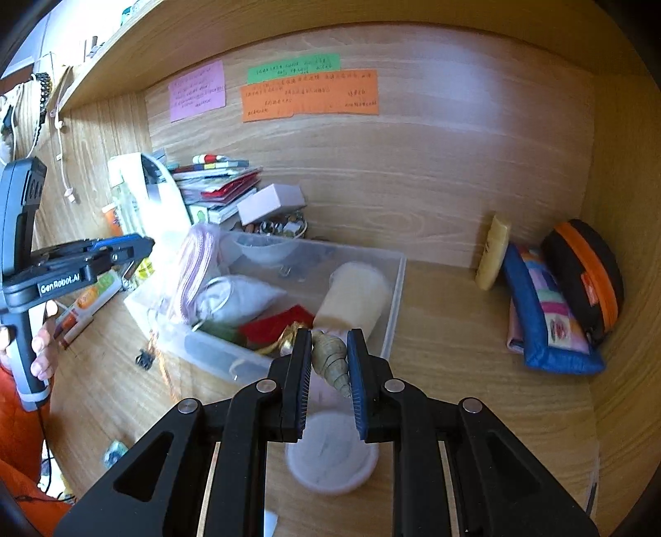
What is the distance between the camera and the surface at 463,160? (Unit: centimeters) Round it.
It's 27cm away.
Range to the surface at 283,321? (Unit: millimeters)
Roughly 267mm.
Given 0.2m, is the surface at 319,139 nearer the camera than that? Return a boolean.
False
